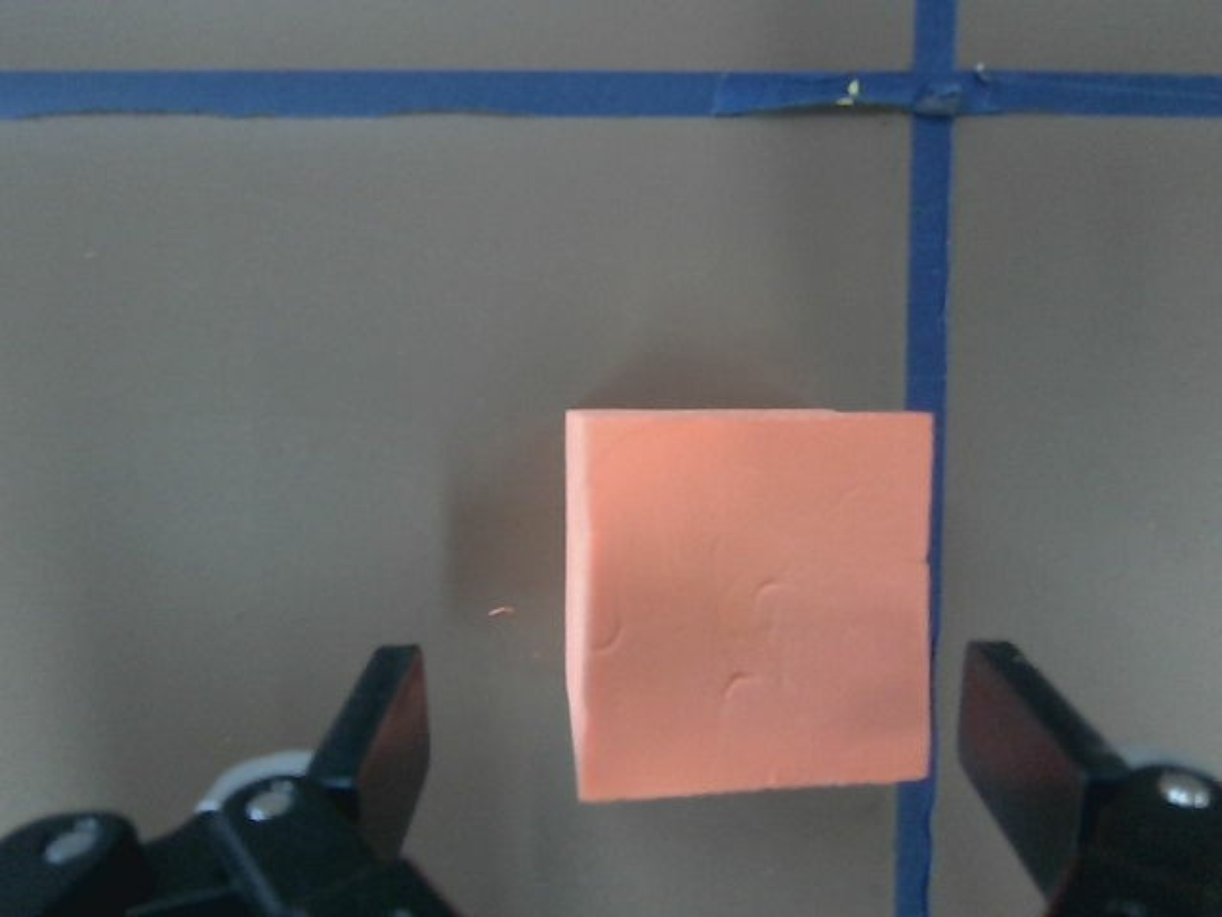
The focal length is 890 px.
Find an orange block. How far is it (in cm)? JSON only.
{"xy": [749, 602], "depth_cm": 14.5}
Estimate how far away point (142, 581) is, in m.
0.20
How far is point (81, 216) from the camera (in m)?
0.19
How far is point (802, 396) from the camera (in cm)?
20.7
